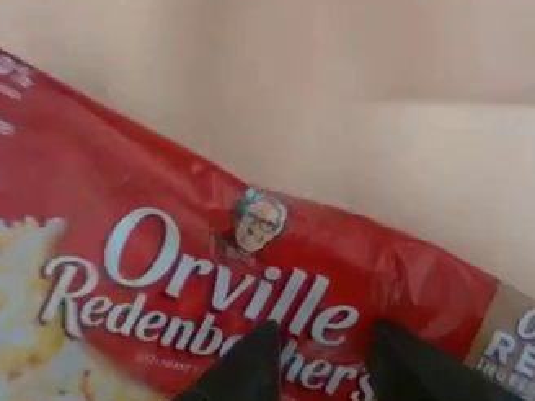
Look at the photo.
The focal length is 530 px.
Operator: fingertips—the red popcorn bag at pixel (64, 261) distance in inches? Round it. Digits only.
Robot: 2
